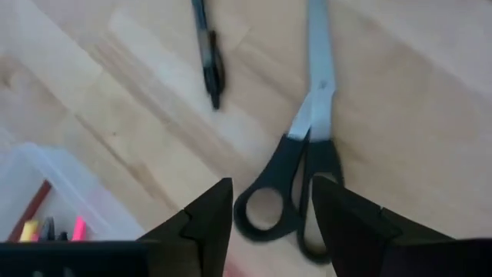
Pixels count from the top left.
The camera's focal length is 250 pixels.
Prompt: Project the fingertip-to-pink pen near <79, 230> vector onto the approach axis: how long is it (cm)? No need to be exact. Reply in plain English.
Response: About 5 cm along the axis.

Prompt: Do you know how far the fingertips are from the dark pen near <214, 74> (cm)? No need to be exact. Reply in plain English.
Response: Close to 8 cm.

Prompt: hmm, the pink pen near <79, 230>... left of my hand or right? Reply in plain English.
Response: Left, that's it.

Prompt: My camera shows the pink pen near <79, 230>; should I move up or down in this frame to point straight at it? Reply in plain English.
Response: Go down to aim at the pink pen near <79, 230>.

